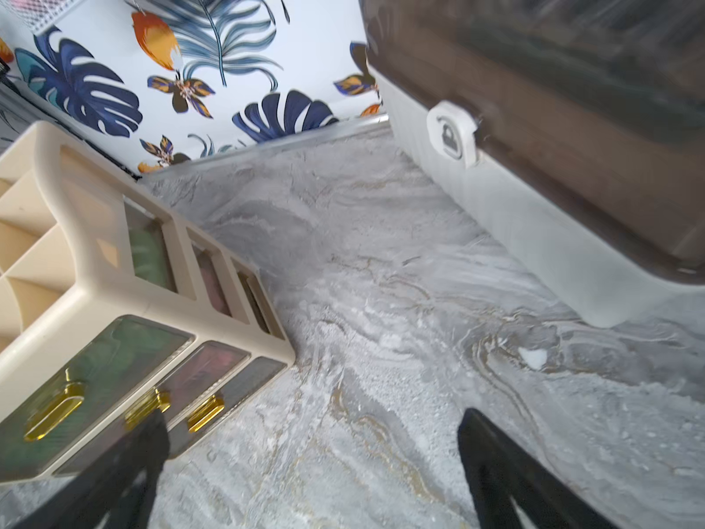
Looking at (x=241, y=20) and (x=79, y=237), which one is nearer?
(x=79, y=237)

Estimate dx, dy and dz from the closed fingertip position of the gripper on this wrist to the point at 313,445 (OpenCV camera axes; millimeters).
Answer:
(-33, 134, 227)

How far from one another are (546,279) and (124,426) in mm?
407

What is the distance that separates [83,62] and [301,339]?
23.49 inches

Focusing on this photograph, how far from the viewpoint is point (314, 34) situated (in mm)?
439

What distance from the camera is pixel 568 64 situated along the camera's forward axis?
0.157m

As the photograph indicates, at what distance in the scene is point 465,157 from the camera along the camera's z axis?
24.3cm

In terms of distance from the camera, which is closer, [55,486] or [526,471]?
[526,471]

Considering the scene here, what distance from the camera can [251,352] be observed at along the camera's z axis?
0.283 metres

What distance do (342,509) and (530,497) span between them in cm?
28.5

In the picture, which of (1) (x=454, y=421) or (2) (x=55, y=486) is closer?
(1) (x=454, y=421)

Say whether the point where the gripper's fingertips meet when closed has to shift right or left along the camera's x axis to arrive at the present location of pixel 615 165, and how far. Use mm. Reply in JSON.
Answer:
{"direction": "right", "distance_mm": 143}

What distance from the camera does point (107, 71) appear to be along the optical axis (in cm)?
47.7

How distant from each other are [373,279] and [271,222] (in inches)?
7.88

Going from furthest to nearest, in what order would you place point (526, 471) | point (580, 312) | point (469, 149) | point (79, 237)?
point (580, 312)
point (469, 149)
point (79, 237)
point (526, 471)

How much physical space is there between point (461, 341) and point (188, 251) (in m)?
0.287

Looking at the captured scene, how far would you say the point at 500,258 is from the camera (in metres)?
0.339

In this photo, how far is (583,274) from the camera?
24.0 cm

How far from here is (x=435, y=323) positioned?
0.332m

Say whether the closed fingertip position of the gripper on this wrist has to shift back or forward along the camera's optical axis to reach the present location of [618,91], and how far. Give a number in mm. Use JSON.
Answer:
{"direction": "forward", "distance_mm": 53}

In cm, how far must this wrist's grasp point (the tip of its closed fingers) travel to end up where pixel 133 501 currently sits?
5.3

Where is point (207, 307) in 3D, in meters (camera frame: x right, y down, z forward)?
(-0.124, 0.034, 0.239)

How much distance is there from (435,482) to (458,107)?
29.5 cm

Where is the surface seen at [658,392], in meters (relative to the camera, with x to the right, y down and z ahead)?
(0.236, 0.093, 0.264)

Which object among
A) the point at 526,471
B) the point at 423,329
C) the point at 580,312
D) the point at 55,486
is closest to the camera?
the point at 526,471

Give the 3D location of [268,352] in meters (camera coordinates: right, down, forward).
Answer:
(-0.089, 0.086, 0.302)

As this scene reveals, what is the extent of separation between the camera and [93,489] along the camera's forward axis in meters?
0.058
